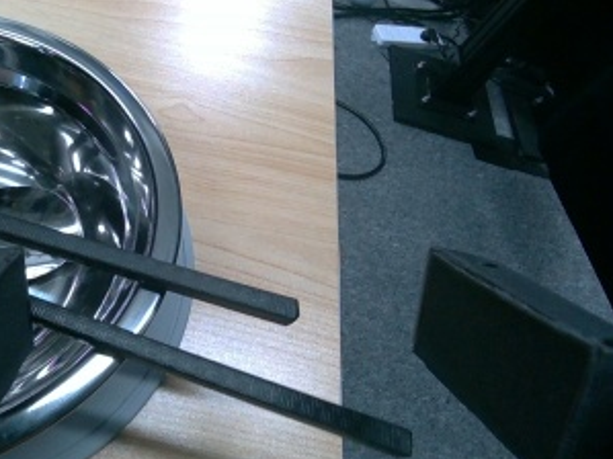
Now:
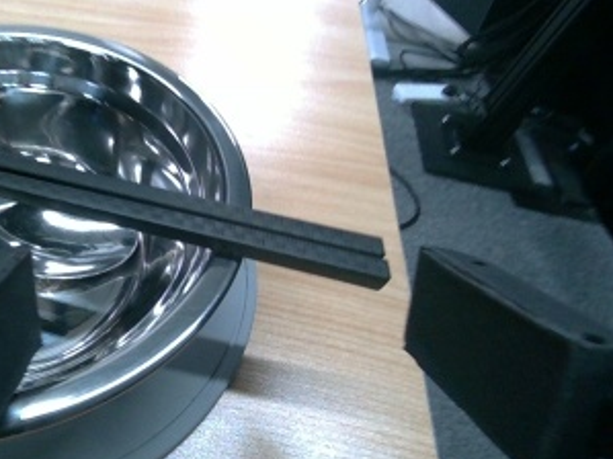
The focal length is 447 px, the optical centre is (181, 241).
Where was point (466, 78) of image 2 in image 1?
[446, 22]
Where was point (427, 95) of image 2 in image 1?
[406, 38]
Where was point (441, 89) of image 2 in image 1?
[420, 32]
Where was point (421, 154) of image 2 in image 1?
[392, 102]
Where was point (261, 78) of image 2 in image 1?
[218, 52]
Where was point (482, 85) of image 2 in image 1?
[461, 30]
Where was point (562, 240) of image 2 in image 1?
[514, 194]
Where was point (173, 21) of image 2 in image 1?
out of view
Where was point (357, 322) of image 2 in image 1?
hidden
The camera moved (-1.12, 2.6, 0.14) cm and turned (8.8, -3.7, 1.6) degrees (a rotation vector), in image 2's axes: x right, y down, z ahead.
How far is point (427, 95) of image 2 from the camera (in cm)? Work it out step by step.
In image 1: (406, 38)
Lens distortion: small
Without the rotation = (406, 38) rotated by (-8.8, 3.7, -1.6) degrees = (424, 104)
Disparity in y = 104 − 95 = 9 px, too small to triangulate
Depth ≈ 136.8 cm
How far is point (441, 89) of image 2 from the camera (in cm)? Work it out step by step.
In image 1: (420, 32)
Lens distortion: small
Without the rotation = (420, 32) rotated by (-8.8, 3.7, -1.6) degrees = (438, 98)
Disparity in y = 98 − 89 = 9 px, too small to triangulate
Depth ≈ 139.4 cm
